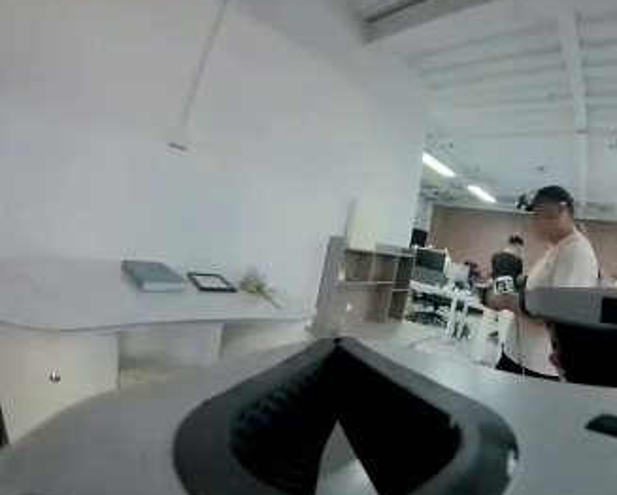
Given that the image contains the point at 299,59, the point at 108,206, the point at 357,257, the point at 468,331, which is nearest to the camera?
the point at 108,206

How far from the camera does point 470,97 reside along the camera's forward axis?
2.41m

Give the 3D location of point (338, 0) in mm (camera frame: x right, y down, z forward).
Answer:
(180, -1683, 1508)

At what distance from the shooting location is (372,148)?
77.81 inches

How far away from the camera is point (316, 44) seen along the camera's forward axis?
148.7 cm

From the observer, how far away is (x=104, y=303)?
2.446 feet

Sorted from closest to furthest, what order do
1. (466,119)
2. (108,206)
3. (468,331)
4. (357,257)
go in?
(108,206)
(357,257)
(466,119)
(468,331)

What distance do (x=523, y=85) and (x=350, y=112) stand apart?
1.78 metres

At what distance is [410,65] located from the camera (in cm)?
211.2

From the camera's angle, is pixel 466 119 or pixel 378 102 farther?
pixel 466 119

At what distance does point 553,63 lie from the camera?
147.5 centimetres

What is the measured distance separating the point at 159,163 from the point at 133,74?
399 mm

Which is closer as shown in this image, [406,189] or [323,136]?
[323,136]

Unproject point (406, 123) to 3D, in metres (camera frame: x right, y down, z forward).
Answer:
(0.845, -1.057, 2.205)

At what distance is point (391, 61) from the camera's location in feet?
6.38

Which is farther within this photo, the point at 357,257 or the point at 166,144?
the point at 357,257

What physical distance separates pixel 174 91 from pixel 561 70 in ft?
9.19

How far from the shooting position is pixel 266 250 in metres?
1.57

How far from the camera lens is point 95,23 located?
2.639 feet

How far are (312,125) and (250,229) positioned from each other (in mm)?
722

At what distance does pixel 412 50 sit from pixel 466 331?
4409 millimetres

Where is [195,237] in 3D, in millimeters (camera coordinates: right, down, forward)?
(-533, -40, 1310)

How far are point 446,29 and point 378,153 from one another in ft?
3.60
